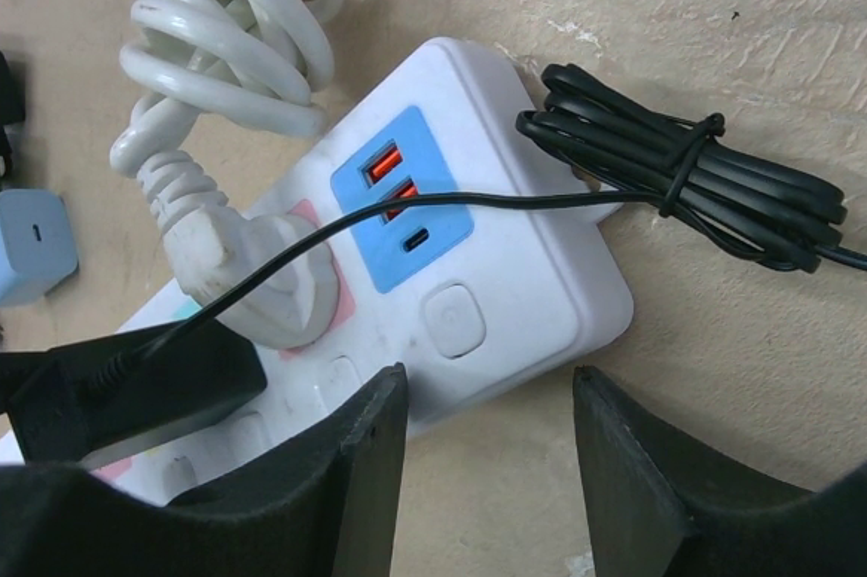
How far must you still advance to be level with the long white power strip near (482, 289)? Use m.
0.009 m
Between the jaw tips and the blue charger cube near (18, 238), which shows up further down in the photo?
the jaw tips
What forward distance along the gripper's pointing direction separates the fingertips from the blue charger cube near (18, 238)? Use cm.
11.4 cm
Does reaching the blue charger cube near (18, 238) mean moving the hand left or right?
left
